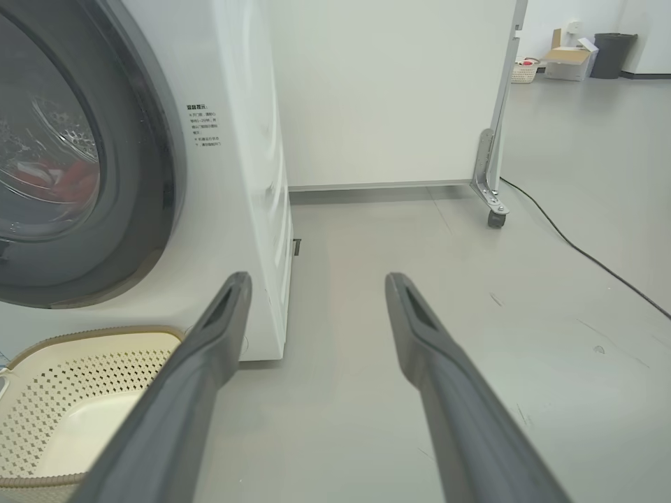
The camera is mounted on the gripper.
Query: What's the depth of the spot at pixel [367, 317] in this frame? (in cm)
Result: 70.3
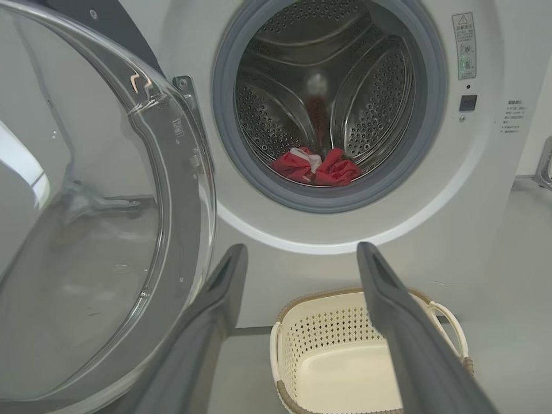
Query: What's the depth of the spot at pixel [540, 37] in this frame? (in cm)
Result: 29.0
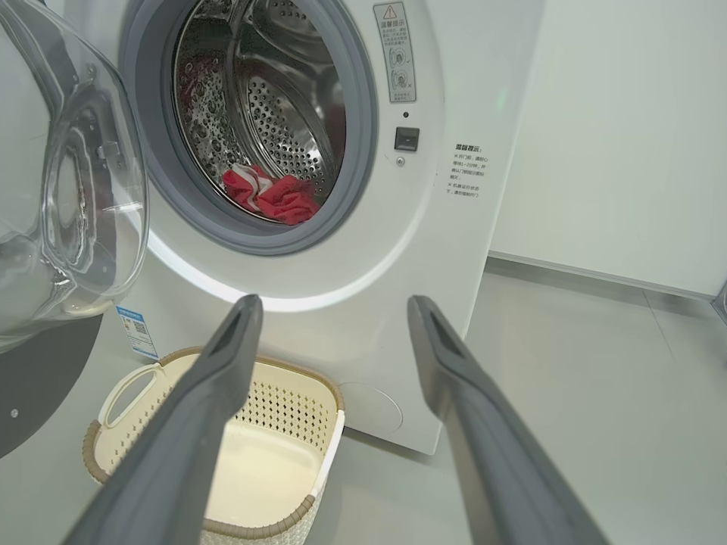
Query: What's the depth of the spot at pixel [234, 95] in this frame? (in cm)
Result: 68.2
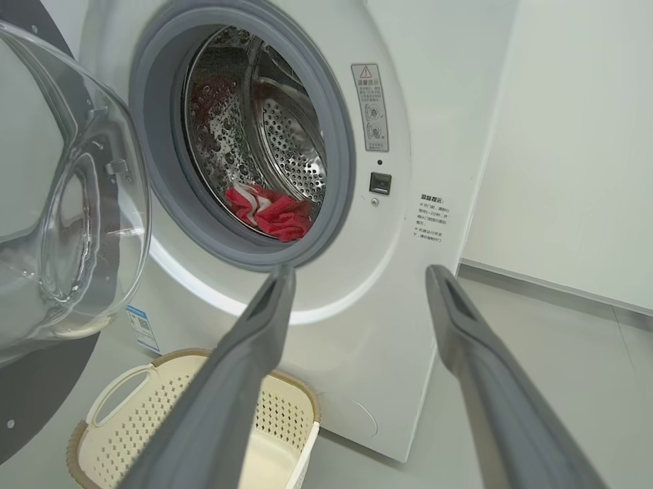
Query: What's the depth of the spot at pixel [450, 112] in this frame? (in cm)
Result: 25.5
